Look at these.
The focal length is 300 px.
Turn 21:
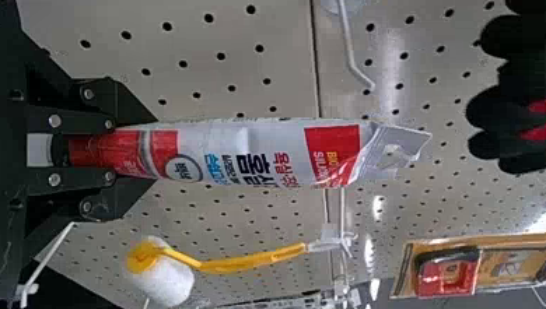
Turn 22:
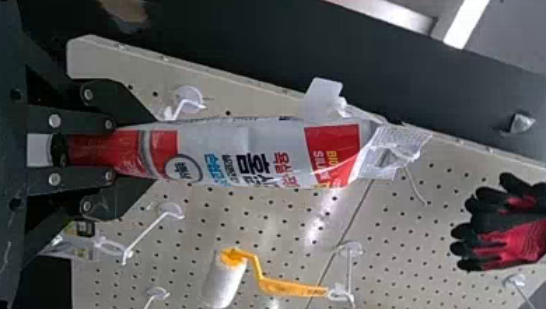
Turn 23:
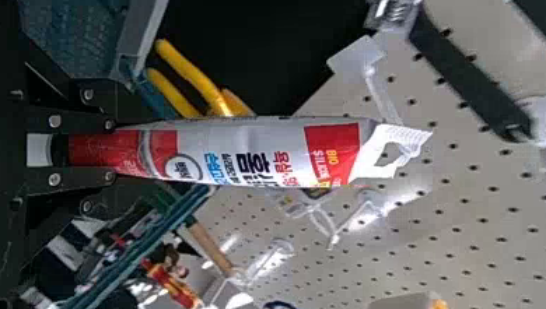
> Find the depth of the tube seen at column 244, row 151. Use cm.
9.7 centimetres
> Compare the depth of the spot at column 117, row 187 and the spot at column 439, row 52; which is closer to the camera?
the spot at column 117, row 187
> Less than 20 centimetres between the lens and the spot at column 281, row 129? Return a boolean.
true
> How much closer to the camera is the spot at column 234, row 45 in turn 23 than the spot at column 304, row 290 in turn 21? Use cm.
24.4 centimetres
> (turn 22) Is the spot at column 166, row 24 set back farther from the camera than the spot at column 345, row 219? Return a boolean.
false
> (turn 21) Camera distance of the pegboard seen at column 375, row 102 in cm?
26.8 centimetres
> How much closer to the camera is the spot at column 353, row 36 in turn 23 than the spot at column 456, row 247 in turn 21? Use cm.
5.7 centimetres
